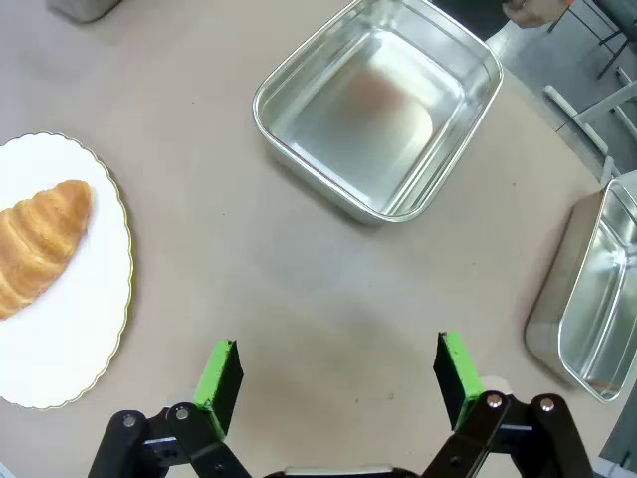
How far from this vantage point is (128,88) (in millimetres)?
252

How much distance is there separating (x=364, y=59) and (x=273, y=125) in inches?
4.14

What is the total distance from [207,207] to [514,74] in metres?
1.71

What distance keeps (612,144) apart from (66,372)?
2.22 meters

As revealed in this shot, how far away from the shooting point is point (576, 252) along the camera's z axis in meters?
0.25

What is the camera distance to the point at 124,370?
0.744ft

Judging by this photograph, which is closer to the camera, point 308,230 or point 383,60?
point 308,230

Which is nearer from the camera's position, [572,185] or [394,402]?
[394,402]

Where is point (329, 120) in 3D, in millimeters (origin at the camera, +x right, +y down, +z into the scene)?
(9, -98, 271)

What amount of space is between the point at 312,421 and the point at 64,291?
208mm

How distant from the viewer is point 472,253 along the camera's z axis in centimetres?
27.3

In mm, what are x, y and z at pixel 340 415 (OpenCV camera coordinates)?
(16, 124, 244)

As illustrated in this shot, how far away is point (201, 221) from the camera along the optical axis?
0.25 meters

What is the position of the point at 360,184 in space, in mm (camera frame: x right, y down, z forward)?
(31, -46, 266)

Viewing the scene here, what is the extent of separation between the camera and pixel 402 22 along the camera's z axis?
26.4 centimetres

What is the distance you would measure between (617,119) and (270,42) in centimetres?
217.2

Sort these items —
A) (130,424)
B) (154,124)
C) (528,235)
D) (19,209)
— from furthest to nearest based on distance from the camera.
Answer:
(528,235)
(154,124)
(19,209)
(130,424)

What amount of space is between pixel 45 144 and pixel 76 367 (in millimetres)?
177

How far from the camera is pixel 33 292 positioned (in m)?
0.20

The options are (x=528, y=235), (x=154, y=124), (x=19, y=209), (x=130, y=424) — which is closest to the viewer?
(x=130, y=424)

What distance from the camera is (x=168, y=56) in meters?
0.26

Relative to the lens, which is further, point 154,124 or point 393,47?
point 393,47

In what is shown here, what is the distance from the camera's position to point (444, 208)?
274 millimetres
